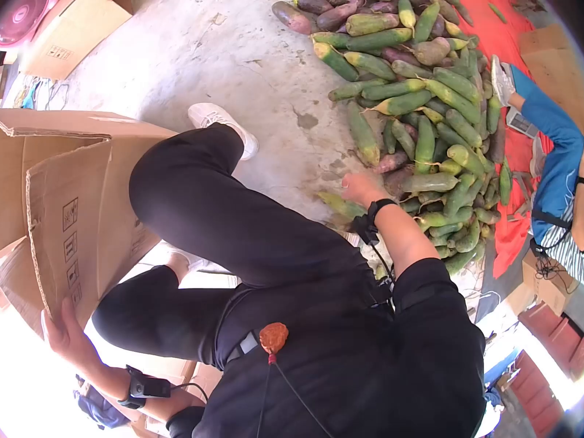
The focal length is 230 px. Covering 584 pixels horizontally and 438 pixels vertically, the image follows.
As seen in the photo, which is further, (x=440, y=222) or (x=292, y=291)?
(x=440, y=222)

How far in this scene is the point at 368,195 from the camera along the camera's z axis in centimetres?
44.8

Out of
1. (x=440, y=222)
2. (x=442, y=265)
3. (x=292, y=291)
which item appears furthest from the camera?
(x=440, y=222)

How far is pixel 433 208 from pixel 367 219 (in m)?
0.371

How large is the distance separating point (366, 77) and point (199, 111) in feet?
1.681

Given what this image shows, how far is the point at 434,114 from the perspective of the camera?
0.505 metres

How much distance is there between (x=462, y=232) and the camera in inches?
24.55

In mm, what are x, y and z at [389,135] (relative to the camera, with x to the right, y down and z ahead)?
(291, -247, 593)

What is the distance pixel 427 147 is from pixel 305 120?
36.2 cm

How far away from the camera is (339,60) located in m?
0.518

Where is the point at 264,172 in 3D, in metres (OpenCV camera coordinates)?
(-0.081, -0.137, 0.651)

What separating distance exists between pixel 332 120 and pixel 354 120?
7.3 cm

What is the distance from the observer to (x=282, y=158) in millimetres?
642

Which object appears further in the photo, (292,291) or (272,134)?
(272,134)

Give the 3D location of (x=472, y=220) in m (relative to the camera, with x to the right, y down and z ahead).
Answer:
(0.695, 0.005, 0.656)

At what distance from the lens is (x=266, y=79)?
1.873ft

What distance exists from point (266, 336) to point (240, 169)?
0.494 metres

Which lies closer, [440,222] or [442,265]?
[442,265]

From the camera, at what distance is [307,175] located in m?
0.658

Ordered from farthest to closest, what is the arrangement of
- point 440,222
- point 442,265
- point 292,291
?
point 440,222 > point 292,291 > point 442,265

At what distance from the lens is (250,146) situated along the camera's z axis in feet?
1.893

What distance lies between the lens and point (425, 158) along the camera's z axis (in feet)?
1.755

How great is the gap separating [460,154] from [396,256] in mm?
389
